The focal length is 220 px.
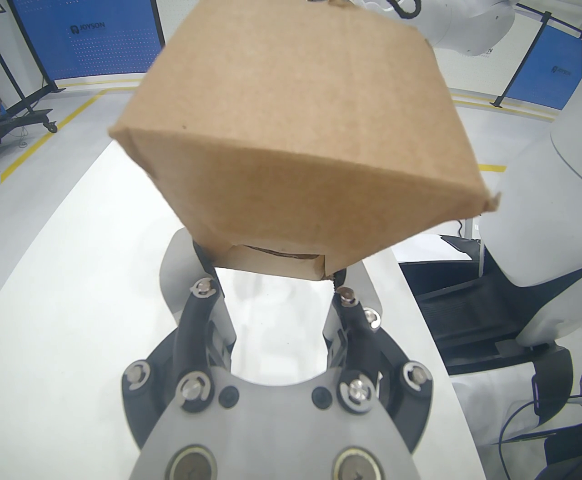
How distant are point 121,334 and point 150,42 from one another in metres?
3.261

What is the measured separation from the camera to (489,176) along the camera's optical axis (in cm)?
167.8

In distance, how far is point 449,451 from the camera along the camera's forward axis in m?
0.201

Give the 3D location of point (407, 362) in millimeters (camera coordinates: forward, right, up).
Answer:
(75, 46, -42)

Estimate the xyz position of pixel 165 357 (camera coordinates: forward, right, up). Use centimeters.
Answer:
(7.8, -4.1, -4.2)

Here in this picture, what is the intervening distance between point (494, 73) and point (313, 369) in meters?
4.301

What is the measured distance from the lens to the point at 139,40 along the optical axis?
7.144ft

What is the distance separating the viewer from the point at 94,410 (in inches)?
7.89

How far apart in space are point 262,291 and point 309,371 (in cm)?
11.6

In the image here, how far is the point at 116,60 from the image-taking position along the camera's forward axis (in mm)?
2299

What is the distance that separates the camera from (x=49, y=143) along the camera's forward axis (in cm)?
165.8

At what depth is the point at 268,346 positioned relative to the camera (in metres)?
0.258

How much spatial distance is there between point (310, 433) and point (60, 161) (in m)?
2.273

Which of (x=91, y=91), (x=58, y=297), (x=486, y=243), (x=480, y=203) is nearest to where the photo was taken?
(x=480, y=203)

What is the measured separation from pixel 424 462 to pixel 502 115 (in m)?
4.089

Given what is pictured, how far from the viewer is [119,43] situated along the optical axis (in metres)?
2.174

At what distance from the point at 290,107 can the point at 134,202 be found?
445mm

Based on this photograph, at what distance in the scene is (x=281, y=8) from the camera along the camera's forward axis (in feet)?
0.211

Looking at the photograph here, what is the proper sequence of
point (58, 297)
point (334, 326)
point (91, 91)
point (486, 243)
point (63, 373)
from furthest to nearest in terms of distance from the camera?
point (91, 91) > point (486, 243) > point (58, 297) > point (63, 373) > point (334, 326)

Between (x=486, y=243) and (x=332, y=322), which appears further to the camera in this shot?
(x=486, y=243)

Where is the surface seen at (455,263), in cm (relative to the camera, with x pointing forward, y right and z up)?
(64.7, 54.5, -5.8)

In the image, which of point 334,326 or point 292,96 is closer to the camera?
point 292,96

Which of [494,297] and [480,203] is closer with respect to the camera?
[480,203]
